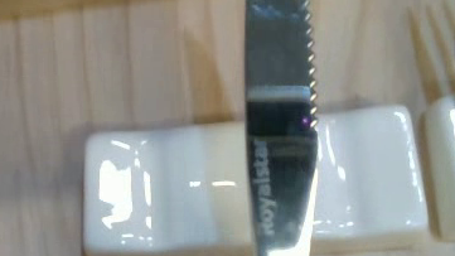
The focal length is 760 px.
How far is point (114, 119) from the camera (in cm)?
26.6
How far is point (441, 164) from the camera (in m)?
0.235
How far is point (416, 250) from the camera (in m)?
0.243
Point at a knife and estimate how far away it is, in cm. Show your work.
Location: (279, 71)
Edge pixels: (247, 145), (316, 142)
Size in pixels = √((316 - 247)² + (145 - 142)²) = 69 px
Physical size ≈ 1.6 cm
Distance = focal length · physical size / size in pixels = 760 · 1.6 / 69 = 17.6 cm
